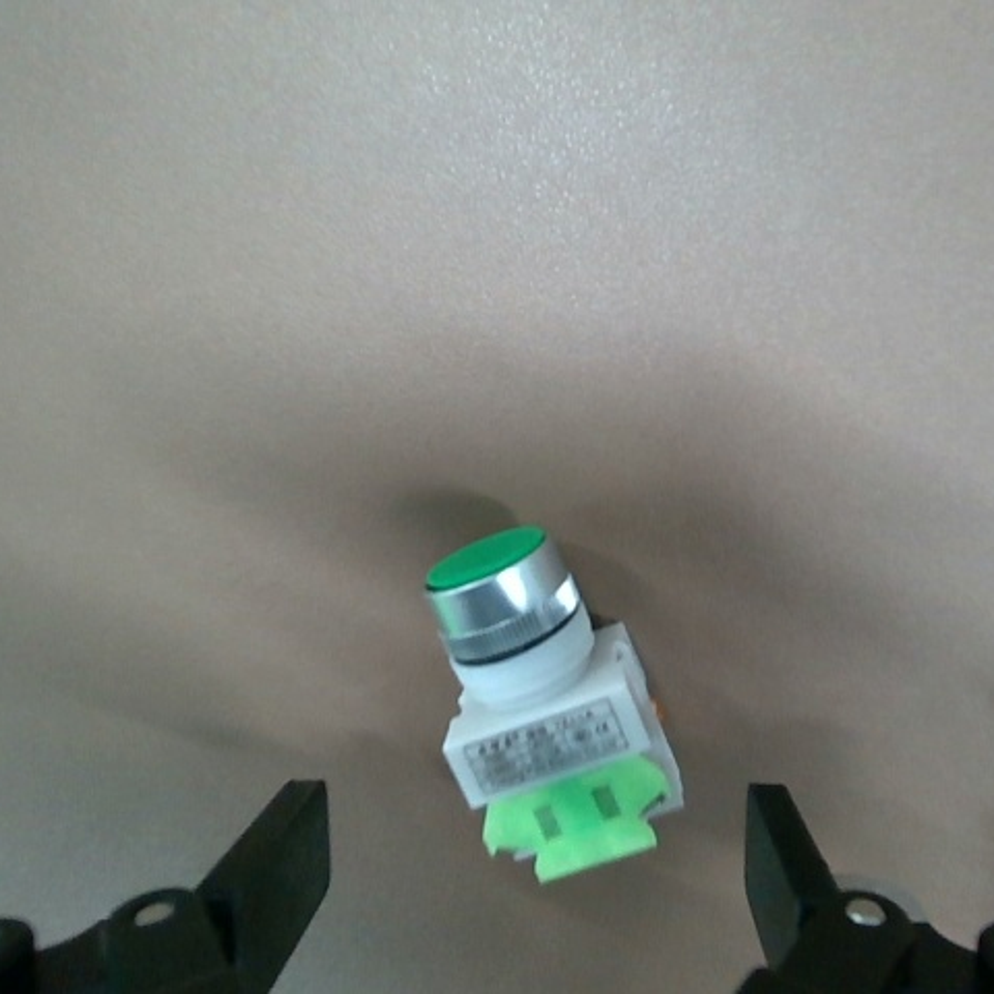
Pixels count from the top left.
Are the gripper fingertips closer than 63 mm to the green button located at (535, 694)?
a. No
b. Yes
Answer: b
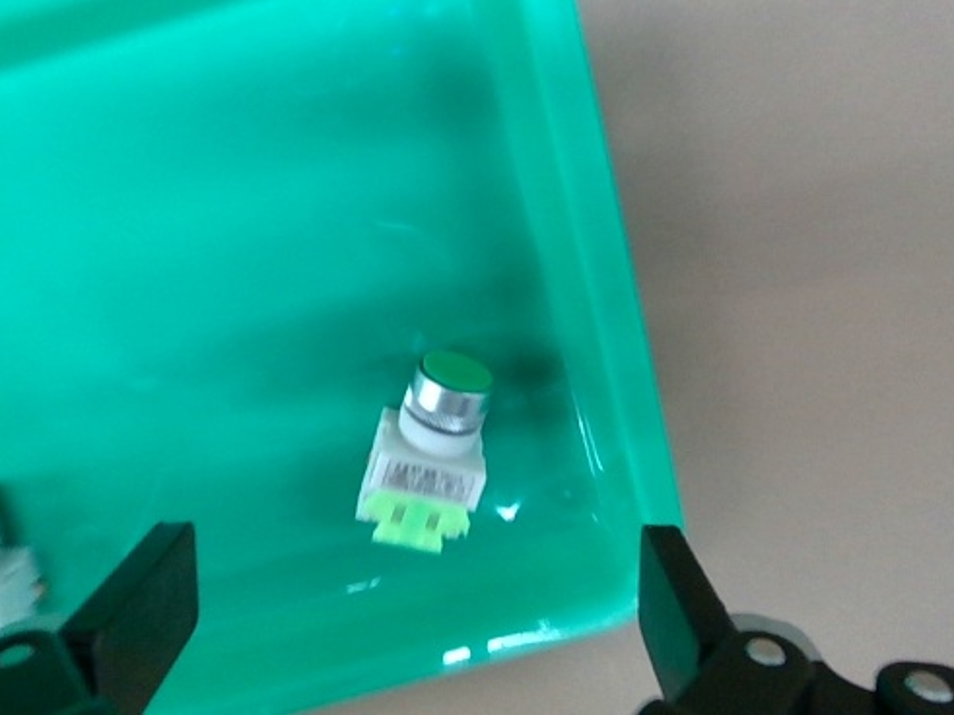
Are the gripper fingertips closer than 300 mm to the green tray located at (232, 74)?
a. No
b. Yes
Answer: b
